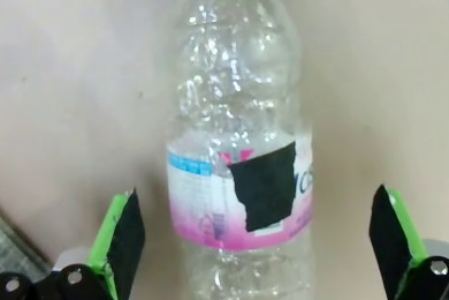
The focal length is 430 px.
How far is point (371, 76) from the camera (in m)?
0.19
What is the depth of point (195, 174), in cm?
13.6
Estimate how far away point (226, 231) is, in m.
0.13
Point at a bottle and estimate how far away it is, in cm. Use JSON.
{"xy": [240, 154], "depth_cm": 13.0}
